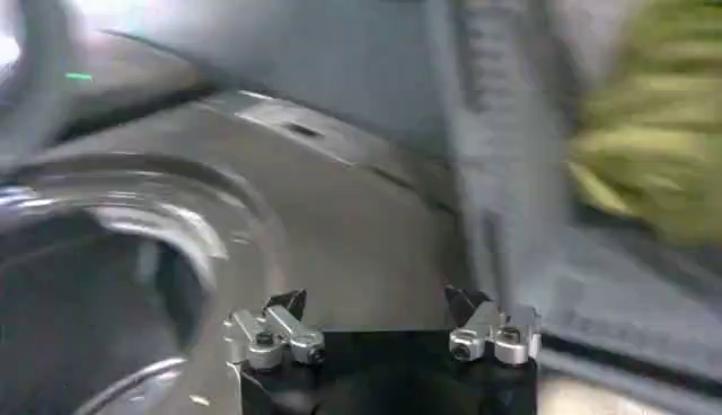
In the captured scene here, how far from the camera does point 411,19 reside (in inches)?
25.72

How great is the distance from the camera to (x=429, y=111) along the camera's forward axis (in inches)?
27.57

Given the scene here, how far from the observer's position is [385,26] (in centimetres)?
67.9
